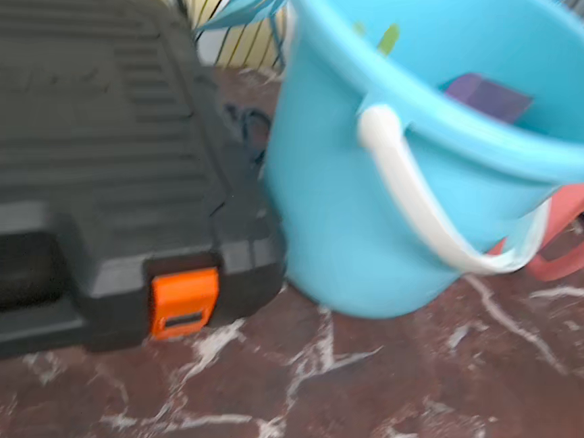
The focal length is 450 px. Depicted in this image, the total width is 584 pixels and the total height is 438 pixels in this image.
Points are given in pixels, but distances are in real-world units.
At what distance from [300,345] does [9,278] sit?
190mm

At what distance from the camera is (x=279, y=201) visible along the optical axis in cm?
31.7

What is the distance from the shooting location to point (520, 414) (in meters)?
0.345

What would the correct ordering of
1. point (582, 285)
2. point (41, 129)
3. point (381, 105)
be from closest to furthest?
point (381, 105)
point (41, 129)
point (582, 285)

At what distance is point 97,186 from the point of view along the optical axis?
0.253 metres

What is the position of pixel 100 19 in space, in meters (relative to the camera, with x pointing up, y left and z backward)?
(0.137, 0.145, -0.357)

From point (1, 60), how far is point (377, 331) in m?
0.313

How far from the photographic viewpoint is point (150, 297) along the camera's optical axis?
0.797 ft

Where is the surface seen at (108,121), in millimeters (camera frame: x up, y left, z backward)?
(56, 117, -291)

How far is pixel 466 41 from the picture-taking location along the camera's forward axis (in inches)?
14.72

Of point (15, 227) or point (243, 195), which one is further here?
point (243, 195)

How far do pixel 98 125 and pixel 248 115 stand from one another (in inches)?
7.80

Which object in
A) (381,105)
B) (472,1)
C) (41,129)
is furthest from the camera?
(472,1)

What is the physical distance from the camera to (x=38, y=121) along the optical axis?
0.272 metres

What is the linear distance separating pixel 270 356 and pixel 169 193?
0.410 feet

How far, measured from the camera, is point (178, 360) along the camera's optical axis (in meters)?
0.283

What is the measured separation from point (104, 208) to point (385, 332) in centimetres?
22.5

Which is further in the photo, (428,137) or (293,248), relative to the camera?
(293,248)

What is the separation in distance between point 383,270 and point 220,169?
0.121m

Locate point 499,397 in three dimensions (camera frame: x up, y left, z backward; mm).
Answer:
(-132, -161, -349)

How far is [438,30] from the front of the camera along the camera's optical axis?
376 millimetres

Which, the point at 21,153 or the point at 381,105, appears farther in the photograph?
the point at 21,153

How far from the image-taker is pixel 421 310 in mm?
382
